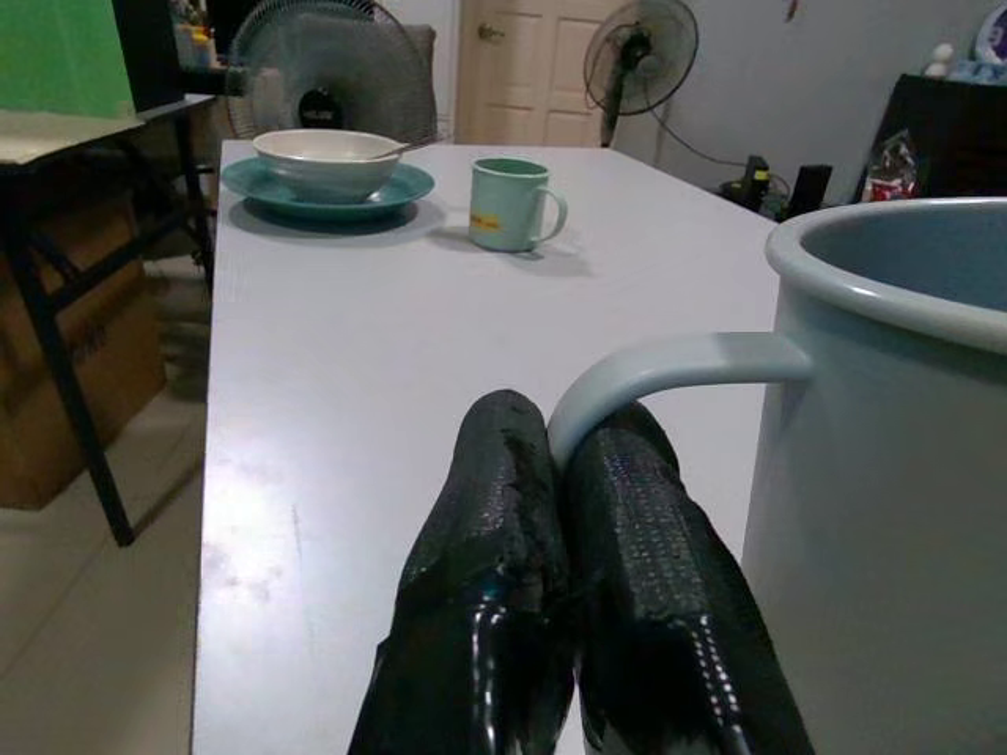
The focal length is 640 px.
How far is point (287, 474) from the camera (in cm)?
30.1
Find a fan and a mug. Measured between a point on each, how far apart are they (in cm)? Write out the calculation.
Fan: at (288, 85), depth ~ 115.2 cm
Mug: at (509, 187), depth ~ 55.8 cm
Offset in the image plane ~ 53.2 cm
Depth offset = 115.2 - 55.8 = 59.4 cm
Straight-line distance = sqrt(offset in the image plane**2 + depth offset**2) = sqrt(53.2**2 + 59.4**2) = 79.7 cm
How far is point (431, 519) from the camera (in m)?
0.069
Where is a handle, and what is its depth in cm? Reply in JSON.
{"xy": [641, 370], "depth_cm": 8.5}
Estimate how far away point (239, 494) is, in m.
0.287
